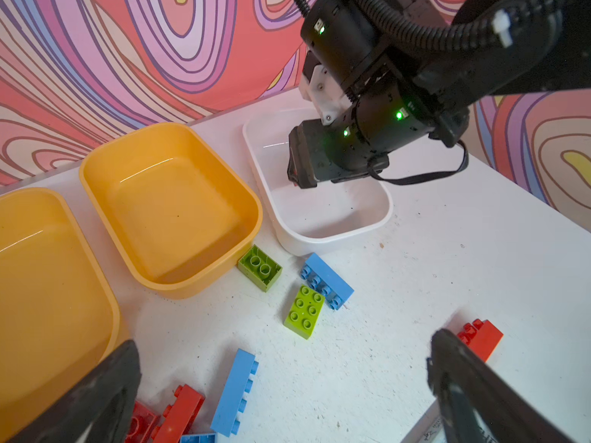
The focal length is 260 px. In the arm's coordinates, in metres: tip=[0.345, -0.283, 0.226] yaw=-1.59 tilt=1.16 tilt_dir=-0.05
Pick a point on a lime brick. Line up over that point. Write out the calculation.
Lime brick: at (305, 310)
Spot straight below the gripper: (247, 406)
Error right in the image ≈ 0.064 m
Error up in the image ≈ 0.085 m
Image right, in the arm's axes = (cos(yaw), sin(yaw)) = (cos(-1.59), sin(-1.59)) = (-0.019, -1.000)
Image up, in the arm's axes = (-sin(yaw), cos(yaw)) = (1.000, -0.019)
Move = error right · image right + error up · image up = 0.064 · (-0.019, -1.000) + 0.085 · (1.000, -0.019) = (0.084, -0.066) m
Target = tip + move = (0.345, -0.283) + (0.084, -0.066) = (0.429, -0.349) m
Length of the move = √(0.084² + (-0.066)²) = 0.107 m
Lined up already (within 0.02 m)? 0.107 ≥ 0.02, so no
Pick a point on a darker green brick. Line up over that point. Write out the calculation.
Darker green brick: at (259, 268)
Spot straight below the gripper: (247, 406)
Error right in the image ≈ 0.010 m
Error up in the image ≈ 0.136 m
Image right, in the arm's axes = (cos(yaw), sin(yaw)) = (cos(-1.59), sin(-1.59)) = (-0.019, -1.000)
Image up, in the arm's axes = (-sin(yaw), cos(yaw)) = (1.000, -0.019)
Move = error right · image right + error up · image up = 0.010 · (-0.019, -1.000) + 0.136 · (1.000, -0.019) = (0.136, -0.013) m
Target = tip + move = (0.345, -0.283) + (0.136, -0.013) = (0.481, -0.296) m
Length of the move = √(0.136² + (-0.013)²) = 0.137 m
Lined up already (within 0.02 m)? 0.137 ≥ 0.02, so no
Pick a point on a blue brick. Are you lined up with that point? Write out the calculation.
Blue brick: at (327, 280)
Spot straight below the gripper: (247, 406)
Error right in the image ≈ 0.092 m
Error up in the image ≈ 0.115 m
Image right, in the arm's axes = (cos(yaw), sin(yaw)) = (cos(-1.59), sin(-1.59)) = (-0.019, -1.000)
Image up, in the arm's axes = (-sin(yaw), cos(yaw)) = (1.000, -0.019)
Move = error right · image right + error up · image up = 0.092 · (-0.019, -1.000) + 0.115 · (1.000, -0.019) = (0.113, -0.094) m
Target = tip + move = (0.345, -0.283) + (0.113, -0.094) = (0.458, -0.377) m
Length of the move = √(0.113² + (-0.094)²) = 0.147 m
Lined up (within 0.02 m)? 0.147 ≥ 0.02, so no
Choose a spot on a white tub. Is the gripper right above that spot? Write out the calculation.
White tub: at (331, 239)
Spot straight below the gripper: (247, 406)
Error right in the image ≈ 0.092 m
Error up in the image ≈ 0.147 m
Image right, in the arm's axes = (cos(yaw), sin(yaw)) = (cos(-1.59), sin(-1.59)) = (-0.019, -1.000)
Image up, in the arm's axes = (-sin(yaw), cos(yaw)) = (1.000, -0.019)
Move = error right · image right + error up · image up = 0.092 · (-0.019, -1.000) + 0.147 · (1.000, -0.019) = (0.145, -0.095) m
Target = tip + move = (0.345, -0.283) + (0.145, -0.095) = (0.490, -0.378) m
Length of the move = √(0.145² + (-0.095)²) = 0.173 m
Lined up (within 0.02 m)? 0.173 ≥ 0.02, so no
